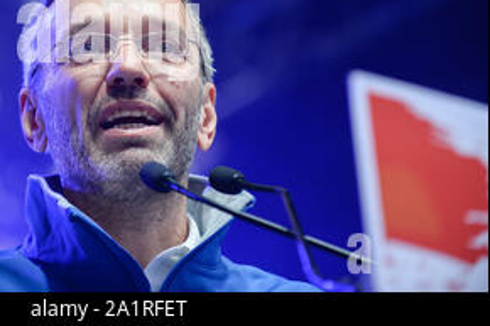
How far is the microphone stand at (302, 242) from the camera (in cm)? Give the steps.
Edges: (166, 174), (354, 291)
Actual size ≈ 16.5 cm
Size in pixels = √((354 − 166)² + (291 − 174)²) = 221 px
Focal length ≈ 3470 px
Depth = focal length × actual size / size in pixels = 3470 × 16.5 / 221 = 259.1 cm
